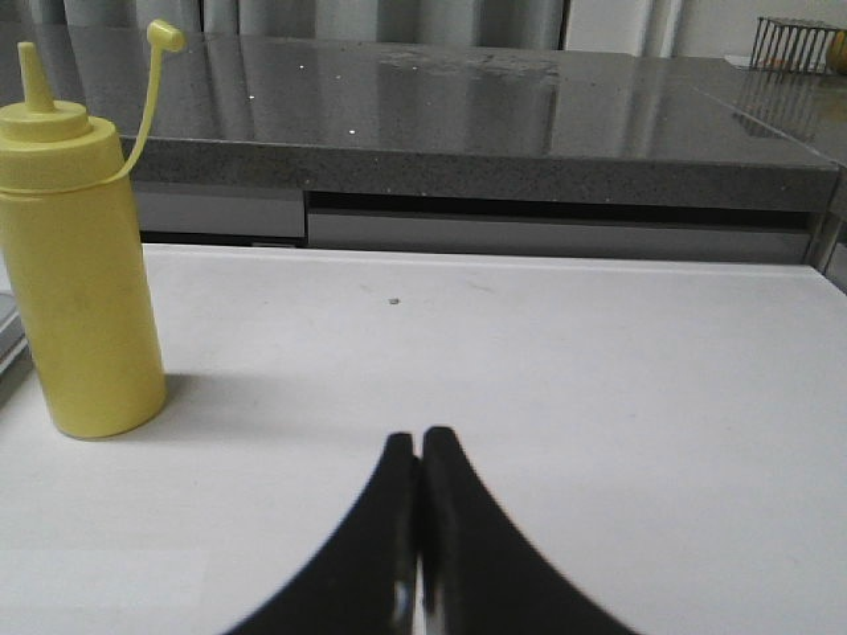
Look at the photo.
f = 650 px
[request] Along the approach direction, how far is the bottle located at column 69, row 218 past the fingertips?
a: 2 cm b: 9 cm c: 5 cm d: 19 cm
[reply] d: 19 cm
[request] Tell me how to nudge the arm so it's aiming right at the bottle located at column 69, row 218.
a: right 16 cm / up 0 cm b: left 16 cm / up 0 cm
[reply] b: left 16 cm / up 0 cm
